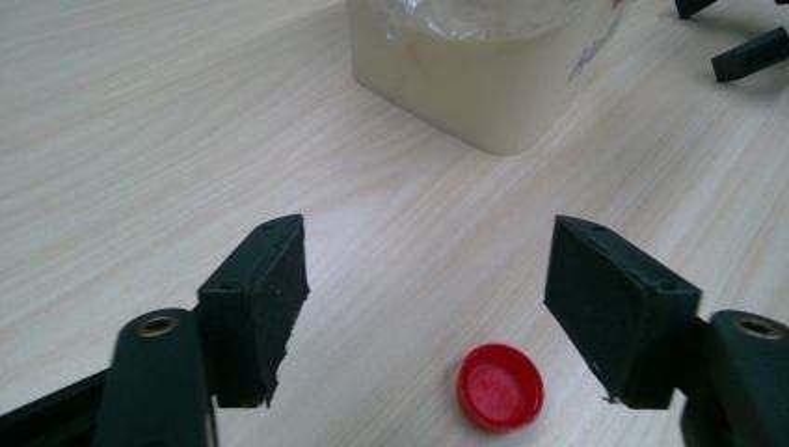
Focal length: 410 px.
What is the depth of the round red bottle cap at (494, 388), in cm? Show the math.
Real size ≈ 3.5 cm
Opposite edges: (458, 388), (542, 388)
Size in pixels = 542 − 458 = 84 px
Depth = focal length × real size ÷ size in pixels = 410 × 3.5 ÷ 84 = 17.1 cm
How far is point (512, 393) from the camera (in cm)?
16.4
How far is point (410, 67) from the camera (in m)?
0.24
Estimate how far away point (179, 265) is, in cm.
19.2
